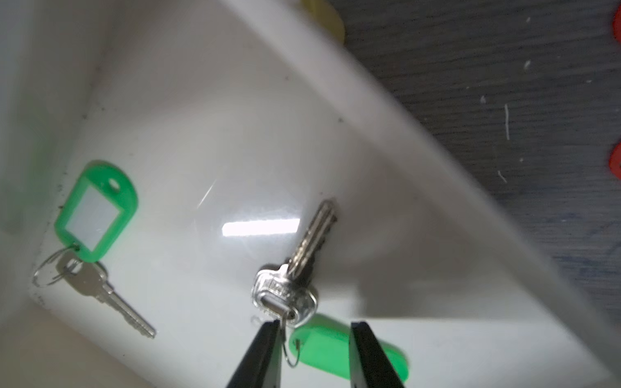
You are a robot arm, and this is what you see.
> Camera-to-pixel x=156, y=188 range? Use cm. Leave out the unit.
10.2
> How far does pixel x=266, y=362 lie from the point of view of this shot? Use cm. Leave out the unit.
8.3
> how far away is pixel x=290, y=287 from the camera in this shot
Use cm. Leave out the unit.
10.6
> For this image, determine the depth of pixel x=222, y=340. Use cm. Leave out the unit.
13.2
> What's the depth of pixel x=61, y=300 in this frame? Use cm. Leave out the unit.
14.6
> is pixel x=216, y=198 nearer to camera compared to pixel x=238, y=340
Yep
